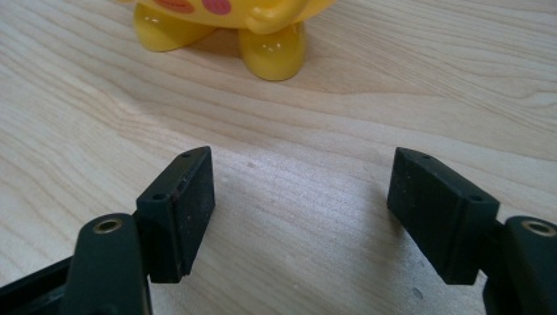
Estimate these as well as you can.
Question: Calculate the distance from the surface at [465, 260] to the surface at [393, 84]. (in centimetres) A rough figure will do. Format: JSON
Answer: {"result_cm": 9}

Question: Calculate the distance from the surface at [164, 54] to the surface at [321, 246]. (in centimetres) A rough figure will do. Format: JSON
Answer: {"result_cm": 12}

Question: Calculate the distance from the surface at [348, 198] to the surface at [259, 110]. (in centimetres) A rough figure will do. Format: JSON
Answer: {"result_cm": 5}

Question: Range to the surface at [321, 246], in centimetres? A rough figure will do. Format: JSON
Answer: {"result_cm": 10}

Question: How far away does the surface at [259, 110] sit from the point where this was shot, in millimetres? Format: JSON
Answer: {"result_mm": 126}

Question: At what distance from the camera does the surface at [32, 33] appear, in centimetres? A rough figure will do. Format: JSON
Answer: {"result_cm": 15}

